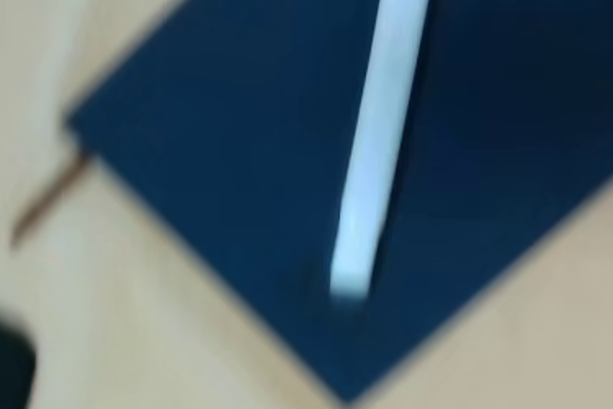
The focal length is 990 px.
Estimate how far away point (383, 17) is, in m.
0.348
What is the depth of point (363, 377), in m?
0.366
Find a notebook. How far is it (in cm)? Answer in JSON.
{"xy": [561, 128], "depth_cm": 34.9}
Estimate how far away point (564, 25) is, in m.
0.347
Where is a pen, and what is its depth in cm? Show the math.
Position in the image: (383, 112)
Edges: (359, 111), (404, 119)
Size in the image = √((404 - 359)² + (119 - 111)²) = 46 px
Physical size ≈ 1.6 cm
Distance = focal length × physical size / size in the image = 990 × 1.6 / 46 = 34.4 cm
